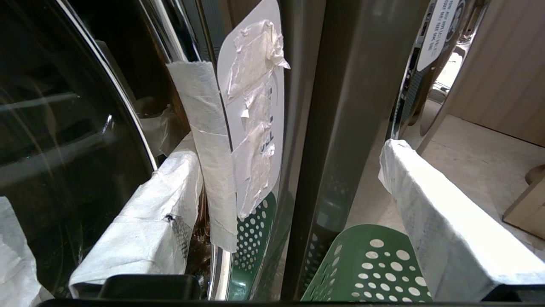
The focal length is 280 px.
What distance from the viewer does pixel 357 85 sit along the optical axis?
25.6 centimetres

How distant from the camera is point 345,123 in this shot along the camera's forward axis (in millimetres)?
284

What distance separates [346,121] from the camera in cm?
28.2
